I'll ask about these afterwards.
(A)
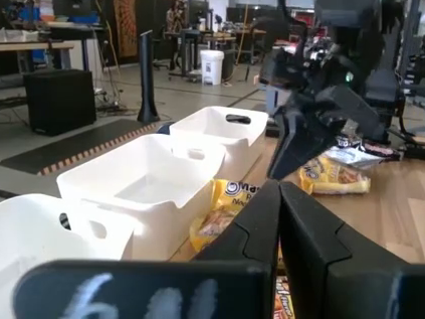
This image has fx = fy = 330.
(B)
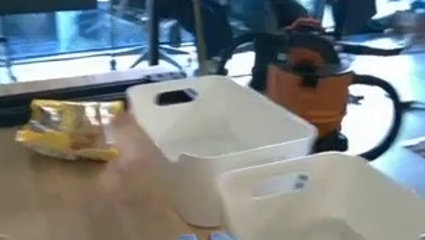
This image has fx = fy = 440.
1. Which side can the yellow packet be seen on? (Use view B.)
left
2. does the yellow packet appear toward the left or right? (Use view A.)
right
